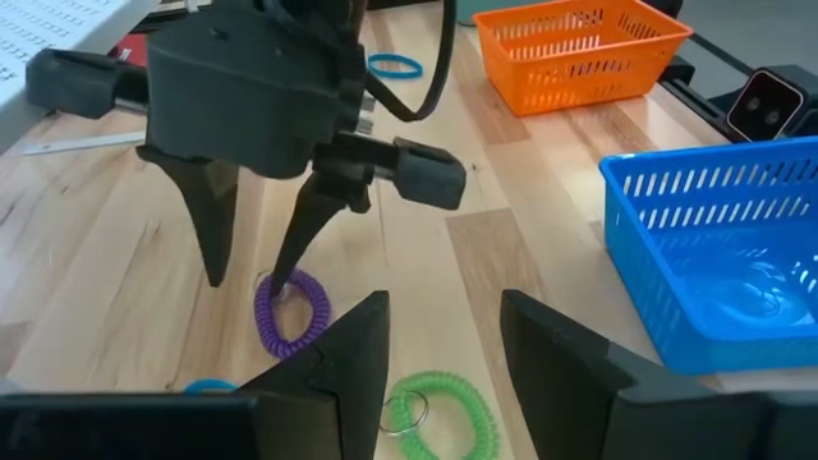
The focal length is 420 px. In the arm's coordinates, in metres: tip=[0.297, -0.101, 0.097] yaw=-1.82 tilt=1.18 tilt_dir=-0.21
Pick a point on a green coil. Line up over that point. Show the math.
Green coil: at (440, 408)
Spot straight below the gripper: (457, 454)
Error right in the picture ~ -0.006 m
Error up in the picture ~ 0.020 m
Picture right, in the arm's axes = (cos(yaw), sin(yaw)) = (cos(-1.82), sin(-1.82)) = (-0.247, -0.969)
Picture up, in the arm's axes = (-sin(yaw), cos(yaw)) = (0.969, -0.247)
Move = error right * picture right + error up * picture up = -0.006 * (-0.247, -0.969) + 0.020 * (0.969, -0.247) = (0.021, 0.001) m
New position = tip + move = (0.297, -0.101) + (0.021, 0.001) = (0.318, -0.100) m
Length of the move = sqrt(0.021**2 + 0.001**2) = 0.021 m
Lined up before moving (within 0.02 m)? 0.021 >= 0.02, so no
